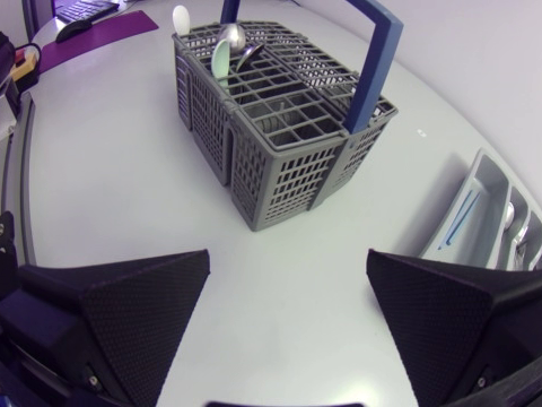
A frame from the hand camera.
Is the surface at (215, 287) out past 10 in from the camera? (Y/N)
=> N
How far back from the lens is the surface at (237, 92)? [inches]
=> 8 in
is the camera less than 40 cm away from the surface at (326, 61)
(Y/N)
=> Y
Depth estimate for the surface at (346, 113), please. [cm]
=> 19 cm
